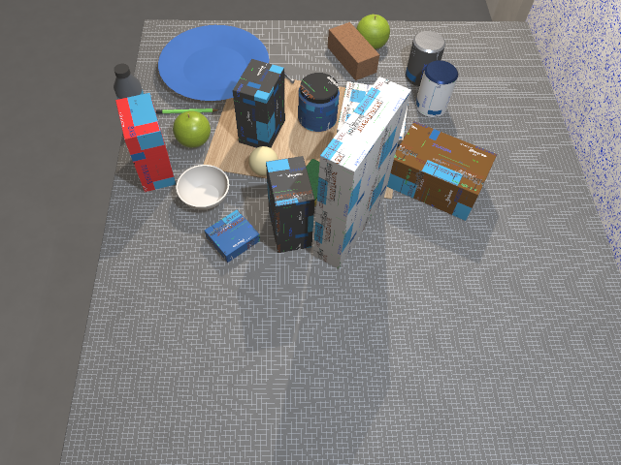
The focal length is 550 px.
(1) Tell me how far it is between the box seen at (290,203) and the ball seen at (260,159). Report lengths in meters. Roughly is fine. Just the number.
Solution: 0.22
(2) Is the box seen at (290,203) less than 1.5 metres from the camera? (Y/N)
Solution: Y
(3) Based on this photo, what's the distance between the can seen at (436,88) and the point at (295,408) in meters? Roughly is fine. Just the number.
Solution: 0.73
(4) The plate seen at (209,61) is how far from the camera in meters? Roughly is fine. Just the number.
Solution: 1.34
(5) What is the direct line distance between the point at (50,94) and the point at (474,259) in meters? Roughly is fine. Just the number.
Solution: 1.83
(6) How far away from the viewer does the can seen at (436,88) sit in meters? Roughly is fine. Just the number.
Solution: 1.20
